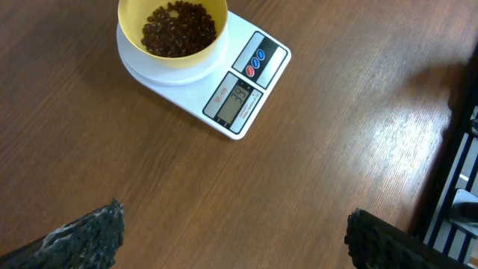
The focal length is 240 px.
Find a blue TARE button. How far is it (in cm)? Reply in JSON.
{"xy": [261, 55], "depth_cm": 33.4}
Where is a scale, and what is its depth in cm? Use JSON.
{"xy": [219, 89], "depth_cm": 31.7}
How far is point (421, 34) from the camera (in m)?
0.39
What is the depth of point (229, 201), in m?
0.31
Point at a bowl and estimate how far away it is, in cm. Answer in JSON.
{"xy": [138, 14], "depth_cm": 29.1}
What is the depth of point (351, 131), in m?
0.34
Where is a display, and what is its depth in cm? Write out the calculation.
Pixel: (237, 97)
Edge pixels: (223, 120), (243, 88)
Span in pixels = sqrt((243 - 223)^2 + (120 - 88)^2) = 38 px
Actual span ≈ 5.0 cm
Depth = focal length * actual span / span in pixels = 240 * 5.0 / 38 = 31.6 cm
